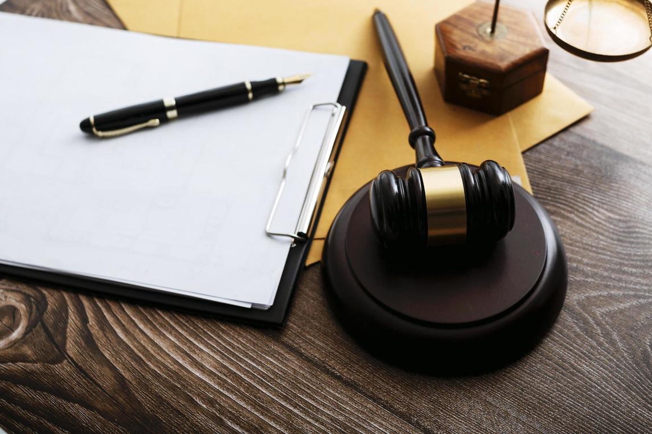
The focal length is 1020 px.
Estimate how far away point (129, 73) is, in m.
0.725
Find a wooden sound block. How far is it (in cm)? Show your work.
Location: (446, 290)
Edge pixels: (327, 289), (564, 294)
Size in the image = √((564 - 327)² + (294 - 289)²) = 237 px
Physical size ≈ 13.4 cm
Depth = focal length × physical size / size in the image = 1020 × 13.4 / 237 = 57.7 cm
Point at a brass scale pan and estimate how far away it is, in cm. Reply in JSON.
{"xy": [602, 22], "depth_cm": 62.9}
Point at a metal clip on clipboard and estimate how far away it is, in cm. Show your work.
Location: (316, 172)
Edge pixels: (288, 236), (335, 101)
Size in the image = √((335 - 288)² + (236 - 101)²) = 143 px
Physical size ≈ 9.1 cm
Depth = focal length × physical size / size in the image = 1020 × 9.1 / 143 = 64.9 cm
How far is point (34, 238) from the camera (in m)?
0.630
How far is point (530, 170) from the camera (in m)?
0.665
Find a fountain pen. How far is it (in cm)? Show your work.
Location: (183, 107)
Edge pixels: (81, 128), (310, 75)
Size in the image = √((310 - 81)² + (128 - 75)²) = 235 px
Physical size ≈ 15.8 cm
Depth = focal length × physical size / size in the image = 1020 × 15.8 / 235 = 68.6 cm
